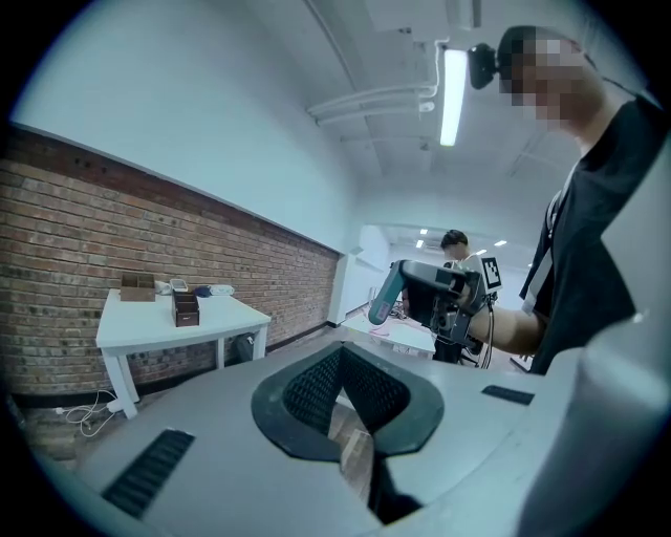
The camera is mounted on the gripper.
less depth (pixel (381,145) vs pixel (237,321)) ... pixel (237,321)
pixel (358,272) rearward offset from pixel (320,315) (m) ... 1.42
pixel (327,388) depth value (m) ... 0.09
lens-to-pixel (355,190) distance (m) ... 2.80
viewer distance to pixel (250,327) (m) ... 0.73
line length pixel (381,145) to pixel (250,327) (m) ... 2.89
